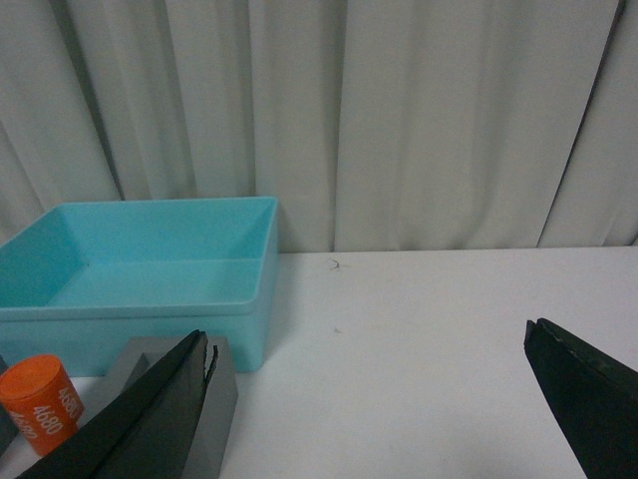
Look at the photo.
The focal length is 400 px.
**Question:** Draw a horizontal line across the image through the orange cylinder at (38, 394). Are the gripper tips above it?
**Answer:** Yes.

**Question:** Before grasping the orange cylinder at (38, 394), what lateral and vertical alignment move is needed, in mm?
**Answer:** Needs 230 mm to the left and 188 mm down to point at the orange cylinder at (38, 394).

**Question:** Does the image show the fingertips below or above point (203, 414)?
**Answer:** The fingertips appear above point (203, 414) in the image.

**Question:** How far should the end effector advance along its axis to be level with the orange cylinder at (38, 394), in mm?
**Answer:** 132 mm along the approach axis.

